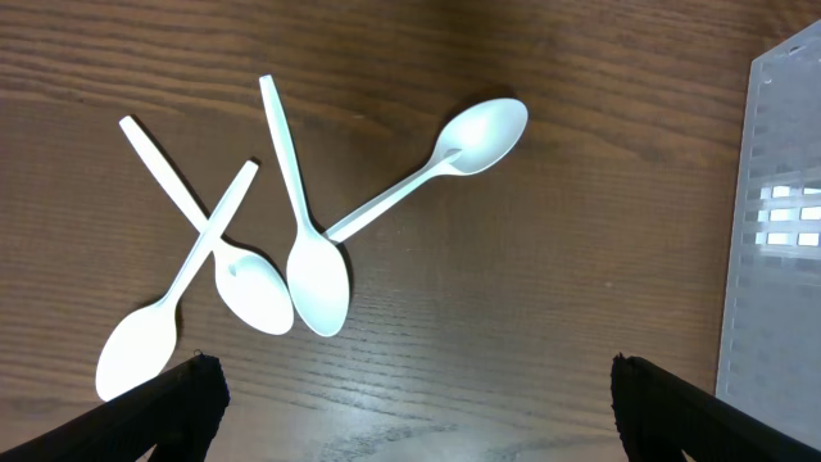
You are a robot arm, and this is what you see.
How far forward must the end effector still travel before its fingertips draw even with the white utensil @ (137, 348)?
12.7 cm
Left or right: where is the white utensil @ (137, 348) relative to the jaws?
Left
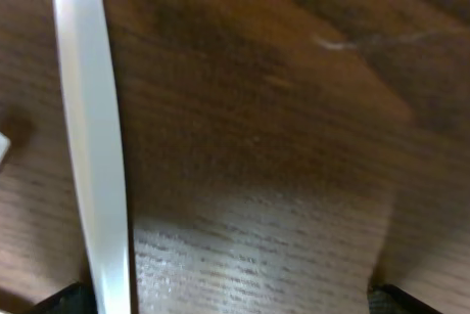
Left or right: where is the white utensil @ (84, 45) relative to the jaws?
Left
